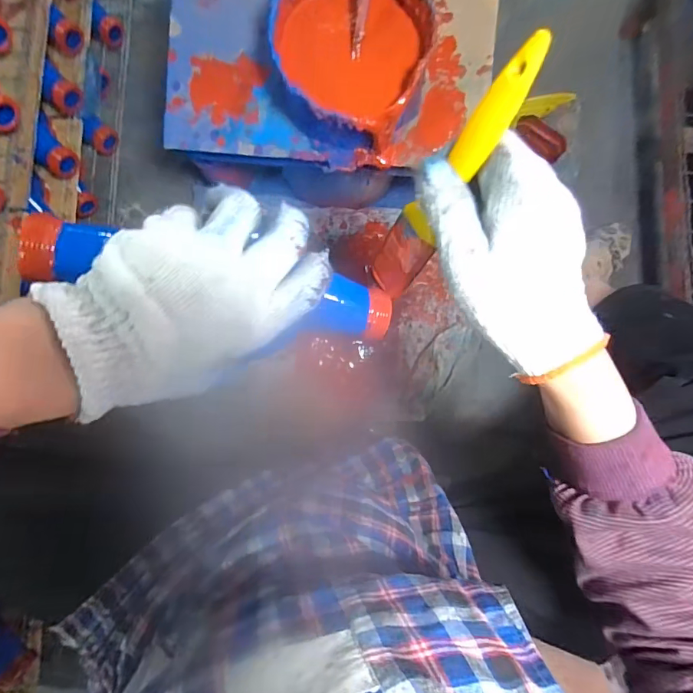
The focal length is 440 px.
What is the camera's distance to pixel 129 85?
786mm

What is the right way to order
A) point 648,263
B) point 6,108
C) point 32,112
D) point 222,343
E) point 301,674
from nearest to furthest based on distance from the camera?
point 301,674
point 222,343
point 6,108
point 32,112
point 648,263

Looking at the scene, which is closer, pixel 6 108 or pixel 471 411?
pixel 6 108

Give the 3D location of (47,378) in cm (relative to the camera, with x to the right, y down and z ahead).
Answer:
(-13.9, 1.5, 20.6)

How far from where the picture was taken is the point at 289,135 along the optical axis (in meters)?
0.53

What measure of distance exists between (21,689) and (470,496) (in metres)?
0.68

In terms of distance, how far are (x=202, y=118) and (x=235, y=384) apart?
37.7cm

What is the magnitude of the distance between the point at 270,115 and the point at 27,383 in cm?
43.8

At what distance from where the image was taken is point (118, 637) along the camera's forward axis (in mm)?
357

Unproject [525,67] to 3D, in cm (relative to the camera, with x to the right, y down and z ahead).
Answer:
(8.1, -12.7, 20.1)

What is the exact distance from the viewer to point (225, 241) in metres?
0.23

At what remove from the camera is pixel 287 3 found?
0.44 m

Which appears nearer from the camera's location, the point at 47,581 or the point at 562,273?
the point at 562,273

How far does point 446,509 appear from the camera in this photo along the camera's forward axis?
0.39m

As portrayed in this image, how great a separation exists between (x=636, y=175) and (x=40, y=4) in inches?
36.82

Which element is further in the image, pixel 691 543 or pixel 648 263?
pixel 648 263

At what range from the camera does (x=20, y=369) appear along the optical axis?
0.20m

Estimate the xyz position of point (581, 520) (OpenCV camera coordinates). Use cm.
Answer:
(13.5, 9.9, 25.3)

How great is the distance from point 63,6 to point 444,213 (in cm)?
77.4

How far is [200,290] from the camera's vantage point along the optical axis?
0.710ft

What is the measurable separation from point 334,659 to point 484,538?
1.764ft

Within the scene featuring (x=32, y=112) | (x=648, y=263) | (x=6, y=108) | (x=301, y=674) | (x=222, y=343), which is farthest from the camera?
(x=648, y=263)

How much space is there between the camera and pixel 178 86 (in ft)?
1.69
